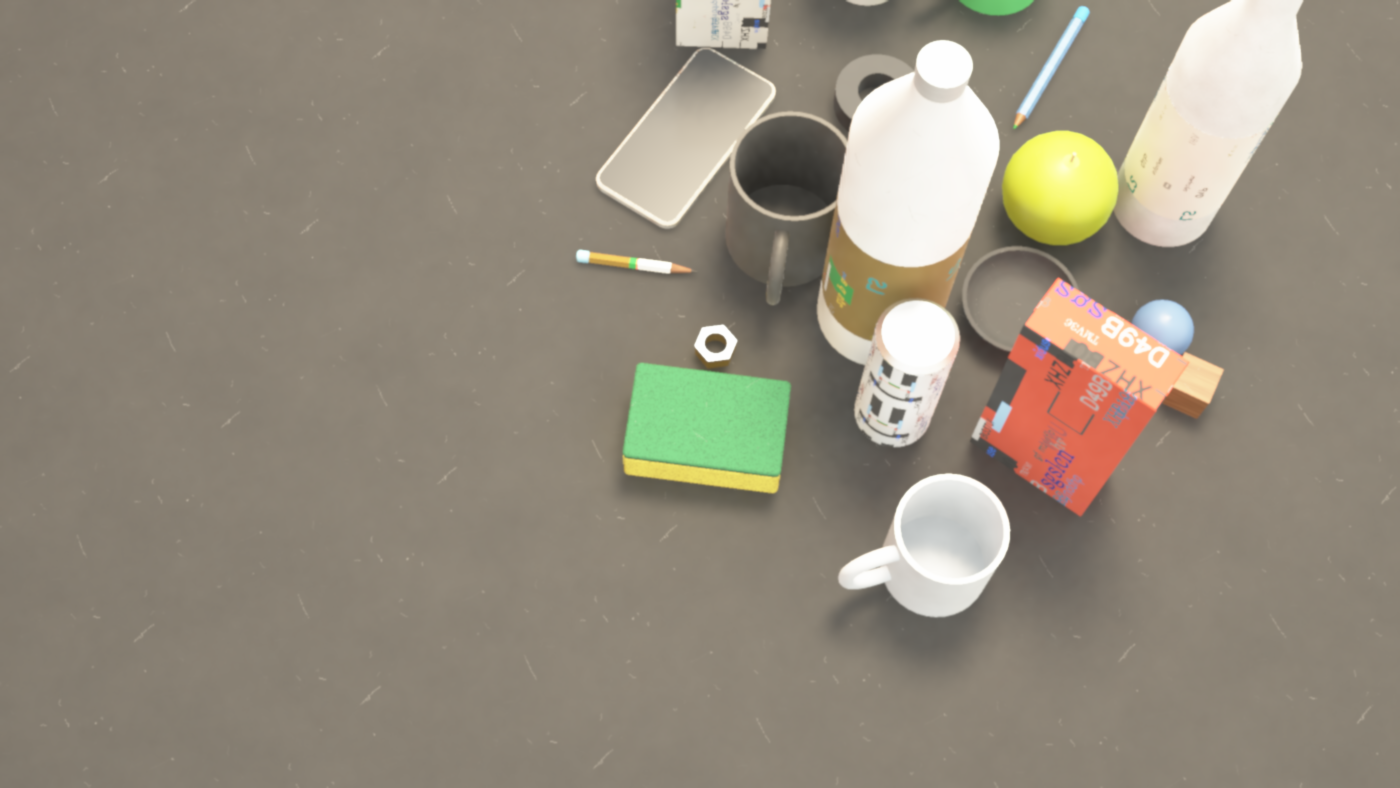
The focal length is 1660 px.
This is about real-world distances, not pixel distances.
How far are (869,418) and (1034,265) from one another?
0.596ft

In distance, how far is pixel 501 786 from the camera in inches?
41.64

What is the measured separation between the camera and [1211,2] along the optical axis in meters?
1.303

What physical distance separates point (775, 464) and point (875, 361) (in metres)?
0.105

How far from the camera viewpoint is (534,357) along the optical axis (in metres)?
1.174

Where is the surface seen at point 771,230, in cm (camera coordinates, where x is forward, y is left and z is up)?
(112.6, -4.9, 11.1)

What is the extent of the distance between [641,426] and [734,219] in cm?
16.2

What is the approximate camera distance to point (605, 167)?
1.226m

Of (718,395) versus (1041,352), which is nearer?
(1041,352)

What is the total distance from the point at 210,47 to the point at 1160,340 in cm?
74.1

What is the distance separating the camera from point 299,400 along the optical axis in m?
1.158

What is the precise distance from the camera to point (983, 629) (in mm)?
1103

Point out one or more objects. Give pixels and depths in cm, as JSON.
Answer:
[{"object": "cube", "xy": [1194, 387], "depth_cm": 114.3}, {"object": "bowl", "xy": [1009, 291], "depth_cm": 119.6}]

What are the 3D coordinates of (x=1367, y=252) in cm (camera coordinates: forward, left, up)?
(121.9, -49.1, 10.4)

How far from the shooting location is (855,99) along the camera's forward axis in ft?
4.068

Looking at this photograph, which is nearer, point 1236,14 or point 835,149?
point 1236,14

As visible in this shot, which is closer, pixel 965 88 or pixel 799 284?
pixel 965 88

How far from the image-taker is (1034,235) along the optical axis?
1.184m
